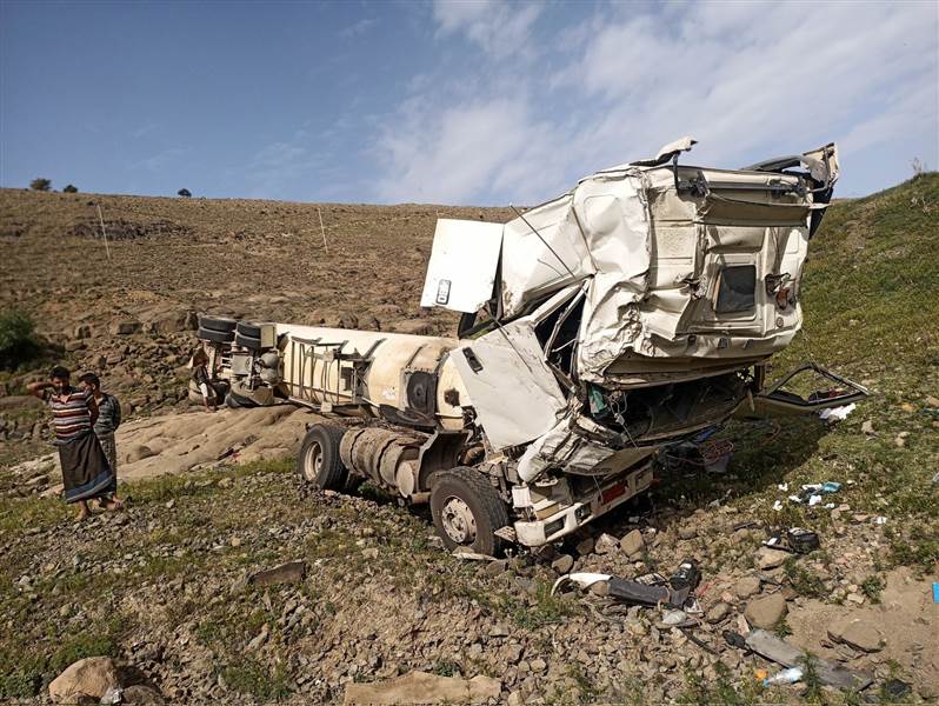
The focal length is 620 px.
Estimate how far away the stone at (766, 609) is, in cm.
407.8
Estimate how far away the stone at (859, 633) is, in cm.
370.1
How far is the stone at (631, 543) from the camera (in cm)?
532.4
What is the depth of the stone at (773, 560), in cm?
468.4
